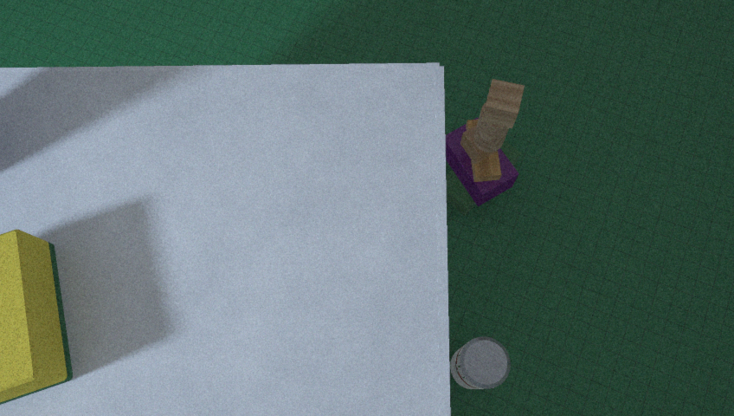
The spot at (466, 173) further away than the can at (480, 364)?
Yes.

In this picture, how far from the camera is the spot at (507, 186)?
About 724 millimeters from the camera.

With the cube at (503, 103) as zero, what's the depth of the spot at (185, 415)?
Approximately -196 millimeters.

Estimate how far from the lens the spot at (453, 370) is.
Its depth is about 666 millimeters.

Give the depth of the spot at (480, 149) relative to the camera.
I'd estimate 652 millimeters.

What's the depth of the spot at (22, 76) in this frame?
Depth: 460 millimeters.

